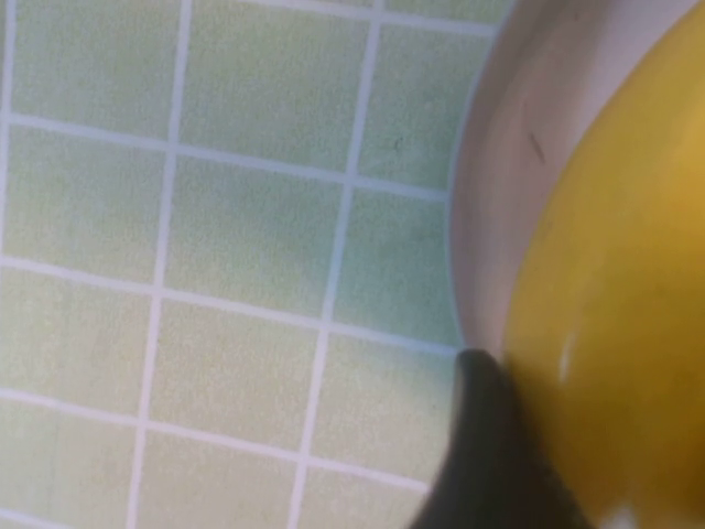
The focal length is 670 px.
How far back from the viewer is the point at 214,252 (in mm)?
195

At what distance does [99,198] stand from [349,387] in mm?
92

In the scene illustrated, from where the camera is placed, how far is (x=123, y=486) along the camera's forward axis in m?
0.215

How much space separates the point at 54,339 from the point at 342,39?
0.412 feet

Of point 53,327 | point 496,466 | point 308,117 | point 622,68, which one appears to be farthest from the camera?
point 53,327

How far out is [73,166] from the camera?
0.198 metres

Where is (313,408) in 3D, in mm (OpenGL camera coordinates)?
(-11, -39, -199)

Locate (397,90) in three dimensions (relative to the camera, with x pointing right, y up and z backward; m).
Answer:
(0.012, 0.050, -0.178)

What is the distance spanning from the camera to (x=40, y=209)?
20.2cm

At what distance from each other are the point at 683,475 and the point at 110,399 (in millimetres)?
163

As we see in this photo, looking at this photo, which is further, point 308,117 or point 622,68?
point 308,117

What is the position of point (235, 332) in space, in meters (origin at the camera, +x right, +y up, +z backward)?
(-0.034, -0.016, -0.199)

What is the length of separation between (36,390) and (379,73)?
5.67 inches

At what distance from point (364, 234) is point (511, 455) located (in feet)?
0.360

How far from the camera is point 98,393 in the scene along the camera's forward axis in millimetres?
210

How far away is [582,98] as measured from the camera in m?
0.161

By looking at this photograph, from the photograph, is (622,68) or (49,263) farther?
(49,263)

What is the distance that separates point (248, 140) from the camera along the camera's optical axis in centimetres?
18.7

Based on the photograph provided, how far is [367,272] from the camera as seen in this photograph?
0.619 feet

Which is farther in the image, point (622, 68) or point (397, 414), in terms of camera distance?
point (397, 414)

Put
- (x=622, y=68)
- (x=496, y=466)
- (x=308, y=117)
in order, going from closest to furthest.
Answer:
1. (x=496, y=466)
2. (x=622, y=68)
3. (x=308, y=117)

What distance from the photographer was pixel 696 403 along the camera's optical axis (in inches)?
4.22

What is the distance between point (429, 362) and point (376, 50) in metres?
0.087
